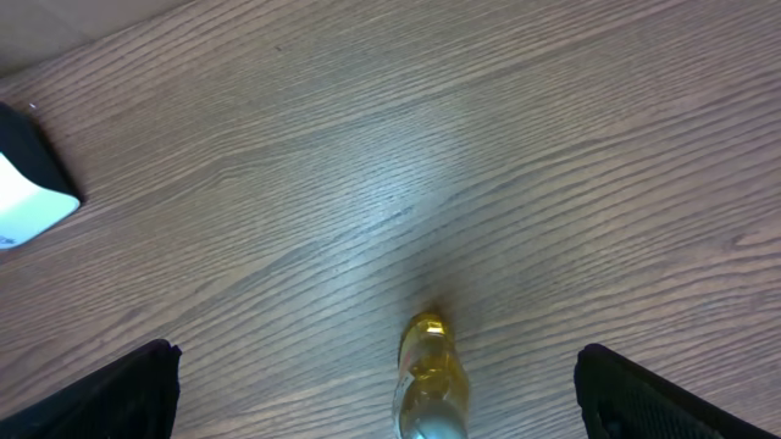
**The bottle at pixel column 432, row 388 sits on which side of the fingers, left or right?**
My answer: right.

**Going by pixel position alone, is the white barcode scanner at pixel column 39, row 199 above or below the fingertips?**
In the image, the white barcode scanner at pixel column 39, row 199 is above the fingertips.

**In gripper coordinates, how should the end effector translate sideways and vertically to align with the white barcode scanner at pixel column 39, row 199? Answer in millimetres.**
Go 293 mm to the left and 51 mm down.

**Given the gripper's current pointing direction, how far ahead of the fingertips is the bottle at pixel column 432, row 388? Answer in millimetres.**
74 mm.

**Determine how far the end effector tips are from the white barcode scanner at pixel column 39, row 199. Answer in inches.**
My estimate: 14.9 in.

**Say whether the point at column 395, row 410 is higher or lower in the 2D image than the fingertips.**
The point at column 395, row 410 is lower in the 2D image.

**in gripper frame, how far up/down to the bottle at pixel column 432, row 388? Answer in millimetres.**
In gripper coordinates, the vertical correction needed to align with the bottle at pixel column 432, row 388 is 90 mm down.

